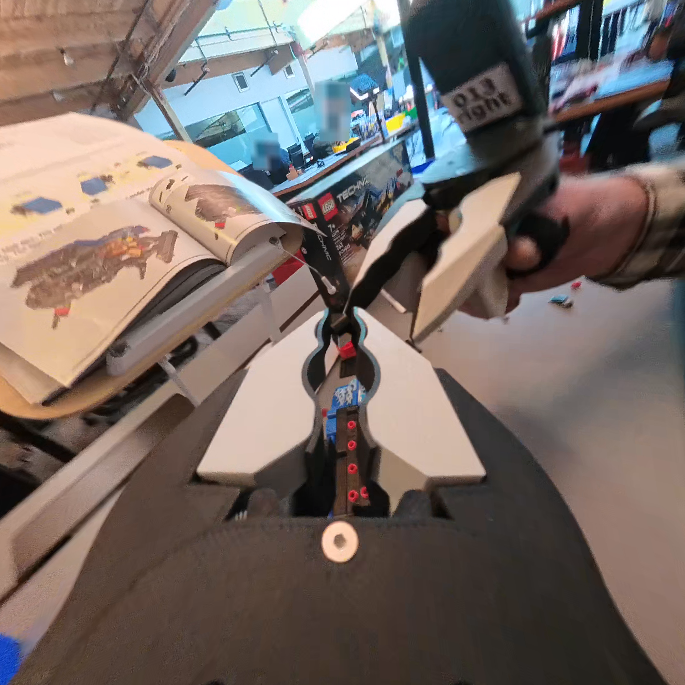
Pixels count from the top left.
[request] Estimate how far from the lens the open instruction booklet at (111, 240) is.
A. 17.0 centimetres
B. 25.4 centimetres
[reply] B.
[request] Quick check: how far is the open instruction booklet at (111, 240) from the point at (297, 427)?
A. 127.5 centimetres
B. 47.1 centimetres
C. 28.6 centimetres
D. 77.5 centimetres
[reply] C.
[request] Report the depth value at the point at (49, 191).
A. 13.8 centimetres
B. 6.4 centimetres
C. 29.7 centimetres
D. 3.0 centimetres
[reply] C.
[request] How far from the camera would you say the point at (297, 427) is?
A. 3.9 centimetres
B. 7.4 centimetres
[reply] B.
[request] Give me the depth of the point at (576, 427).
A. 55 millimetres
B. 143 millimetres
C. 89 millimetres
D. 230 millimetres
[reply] D.
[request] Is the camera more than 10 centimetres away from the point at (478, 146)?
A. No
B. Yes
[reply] B.
